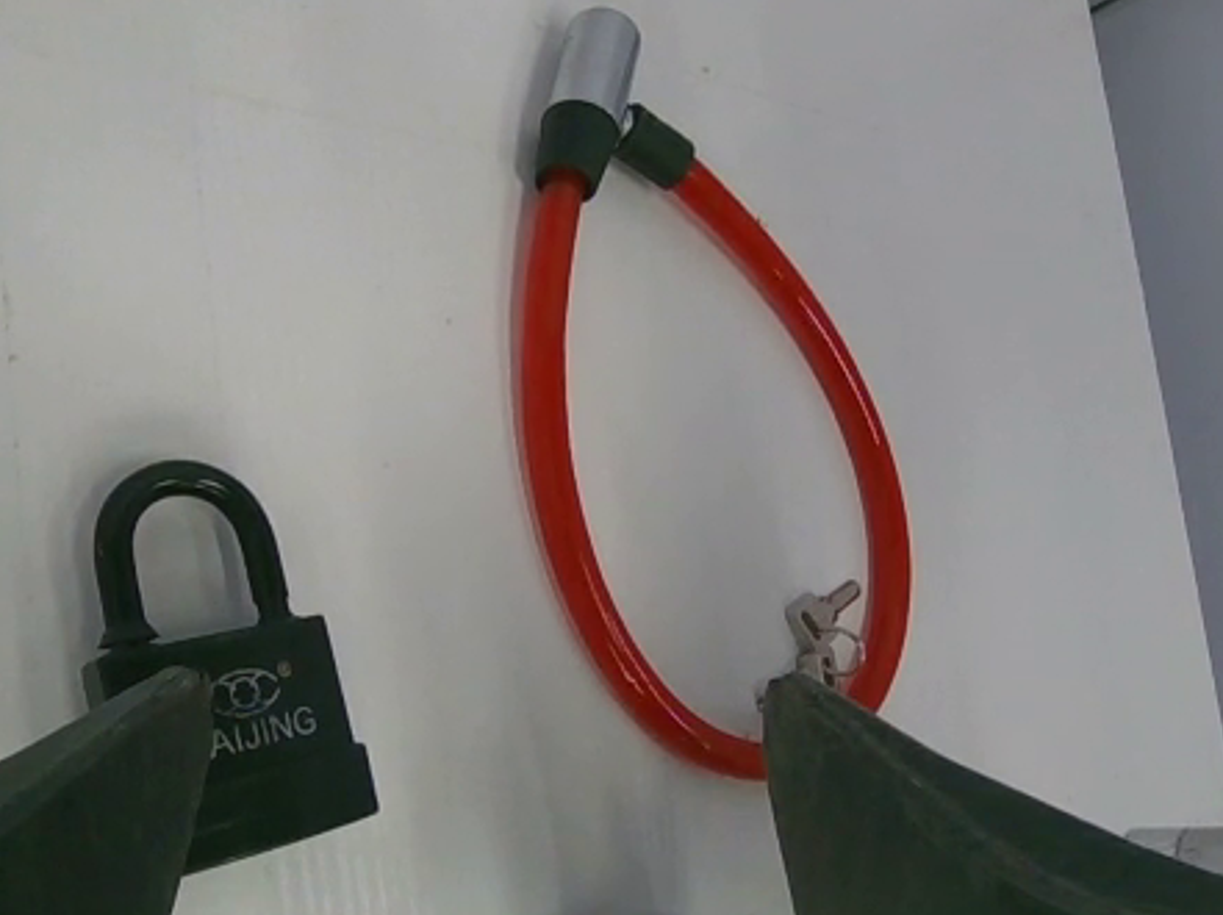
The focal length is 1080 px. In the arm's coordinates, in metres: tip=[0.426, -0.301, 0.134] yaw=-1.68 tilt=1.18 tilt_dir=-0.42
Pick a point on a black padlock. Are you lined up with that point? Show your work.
Black padlock: at (289, 780)
Spot straight below the gripper: (169, 730)
Error right in the image ≈ 0.017 m
Error up in the image ≈ -0.011 m
Image right, in the arm's axes = (cos(yaw), sin(yaw)) = (cos(-1.68), sin(-1.68)) = (-0.109, -0.994)
Image up, in the arm's axes = (-sin(yaw), cos(yaw)) = (0.994, -0.109)
Move = error right * image right + error up * image up = 0.017 * (-0.109, -0.994) + (-0.011) * (0.994, -0.109) = (-0.013, -0.016) m
Target = tip + move = (0.426, -0.301) + (-0.013, -0.016) = (0.413, -0.317) m
Length of the move = sqrt((-0.013)^2 + (-0.016)^2) = 0.021 m
Lined up (within 0.02 m)? 0.021 >= 0.02, so no
